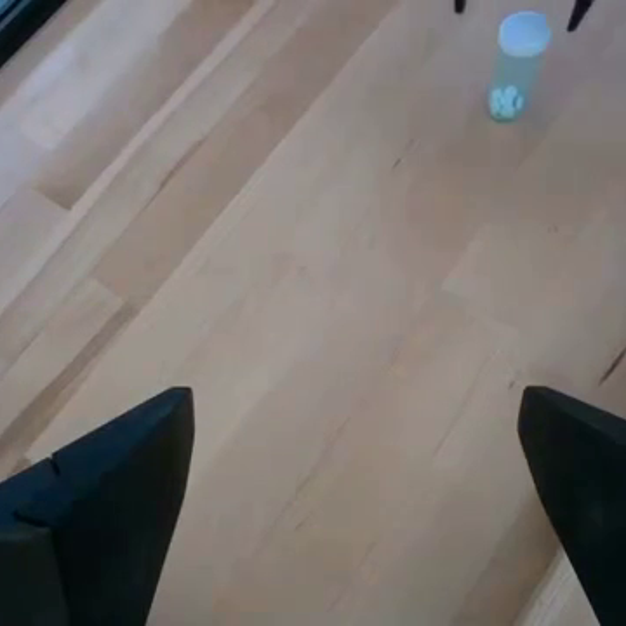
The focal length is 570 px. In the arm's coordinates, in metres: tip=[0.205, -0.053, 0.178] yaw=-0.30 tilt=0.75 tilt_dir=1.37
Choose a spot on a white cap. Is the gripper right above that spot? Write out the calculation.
White cap: pixel (526, 32)
Spot straight below the gripper: (357, 502)
Error right in the image ≈ 0.101 m
Error up in the image ≈ 0.233 m
Image right, in the arm's axes = (cos(yaw), sin(yaw)) = (cos(-0.30), sin(-0.30)) = (0.955, -0.296)
Image up, in the arm's axes = (-sin(yaw), cos(yaw)) = (0.296, 0.955)
Move = error right * image right + error up * image up = 0.101 * (0.955, -0.296) + 0.233 * (0.296, 0.955) = (0.165, 0.193) m
Goal = tip + move = (0.205, -0.053) + (0.165, 0.193) = (0.370, 0.140) m
Length of the move = sqrt(0.165^2 + 0.193^2) = 0.254 m
Lined up (within 0.02 m)? 0.254 >= 0.02, so no
